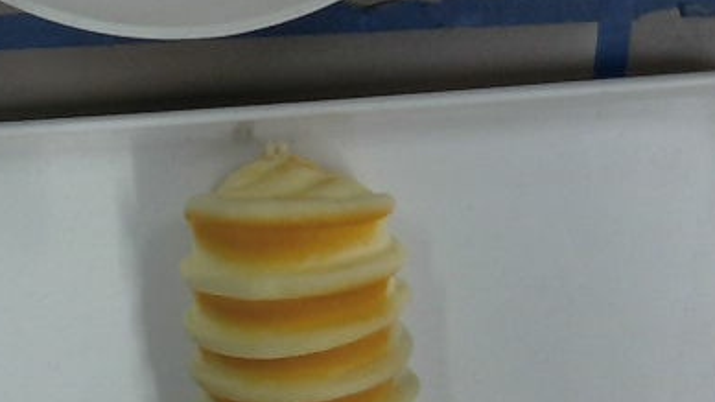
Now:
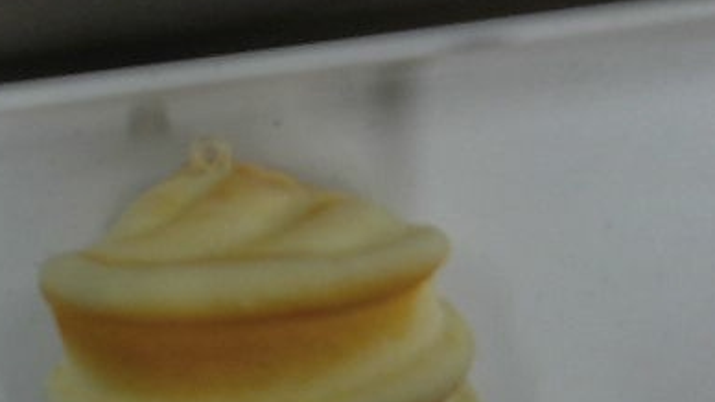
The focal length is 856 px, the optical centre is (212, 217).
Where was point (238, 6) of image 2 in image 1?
[278, 79]
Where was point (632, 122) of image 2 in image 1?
[483, 151]
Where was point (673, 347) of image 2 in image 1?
[509, 281]
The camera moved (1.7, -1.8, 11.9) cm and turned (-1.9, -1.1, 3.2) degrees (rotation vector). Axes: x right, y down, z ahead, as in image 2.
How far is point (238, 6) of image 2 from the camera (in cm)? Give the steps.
Match in image 1: (278, 79)
Lens distortion: small
With the camera's turn undone = (278, 79) rotated by (1.9, 1.1, -3.2) degrees = (286, 46)
Parallax in x = 286 − 238 = 48 px
Pixels from centre = 286 − 212 = 74 px
Depth = (focal length × move right − pixels from centre × move ahead) / parallax = (856 × 1.7 − 74 × 11.9) / 48 = (1455.2 − 880.6) / 48 = 574.6 / 48 = 12.0 cm
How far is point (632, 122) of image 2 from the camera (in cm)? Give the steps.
Match in image 1: (483, 151)
Lens distortion: small
With the camera's turn undone = (483, 151) rotated by (1.9, 1.1, -3.2) degrees = (497, 106)
Parallax in x = 497 − 632 = -135 px
Pixels from centre = 497 − 212 = 285 px
Depth = (focal length × move right − pixels from centre × move ahead) / parallax = (856 × 1.7 − 285 × 11.9) / (-135) = (1455.2 − 3391.5) / (-135) = -1936.3 / (-135) = 14.3 cm
